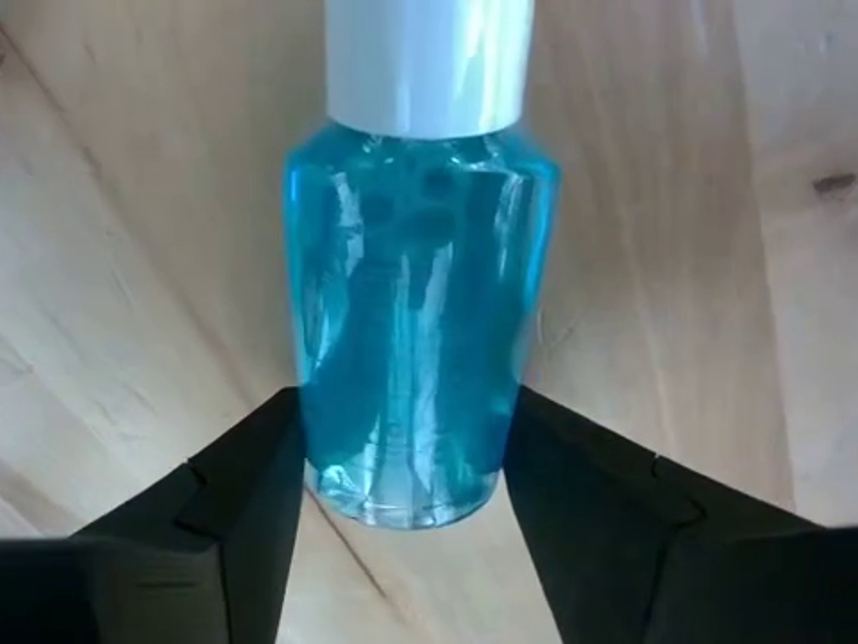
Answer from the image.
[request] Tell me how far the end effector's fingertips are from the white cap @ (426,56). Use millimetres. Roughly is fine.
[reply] 65 mm.
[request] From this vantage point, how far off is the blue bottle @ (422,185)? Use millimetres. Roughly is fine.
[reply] 72 mm.
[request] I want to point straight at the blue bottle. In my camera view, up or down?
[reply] Up.
